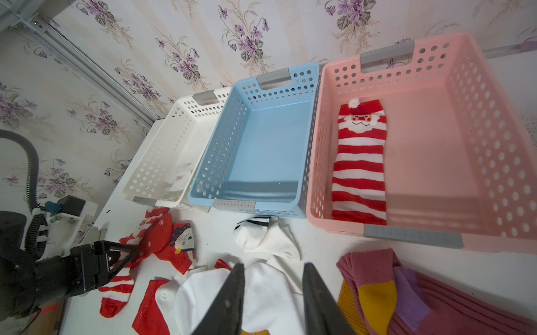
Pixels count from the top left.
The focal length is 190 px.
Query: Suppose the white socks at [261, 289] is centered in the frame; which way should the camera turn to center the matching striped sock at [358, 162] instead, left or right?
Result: right
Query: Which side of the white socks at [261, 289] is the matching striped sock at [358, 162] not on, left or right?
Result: left
